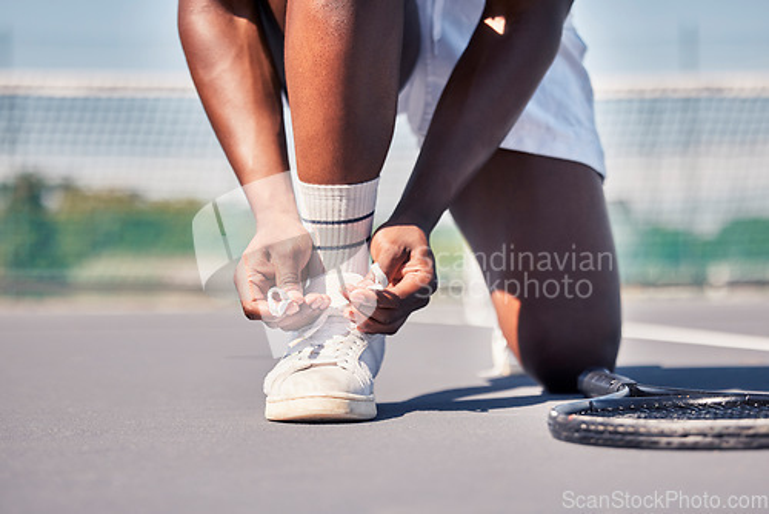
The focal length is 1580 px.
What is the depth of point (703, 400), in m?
1.408
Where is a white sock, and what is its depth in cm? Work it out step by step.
Position in the image: (340, 222)
Edges: (331, 185), (354, 273)
Span in pixels = sqrt((354 - 331)**2 + (273 - 185)**2) = 91 px
Actual span ~ 9.2 cm
Distance = focal length * actual span / span in pixels = 1580 * 9.2 / 91 = 159.7 cm
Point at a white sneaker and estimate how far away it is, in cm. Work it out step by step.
Position in the image: (326, 371)
Edges: (289, 420), (359, 276)
Span in pixels = sqrt((359 - 289)**2 + (420 - 276)**2) = 160 px
Actual span ~ 15.2 cm
Distance = focal length * actual span / span in pixels = 1580 * 15.2 / 160 = 150.1 cm
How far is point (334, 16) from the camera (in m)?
1.522
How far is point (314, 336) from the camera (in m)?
1.564
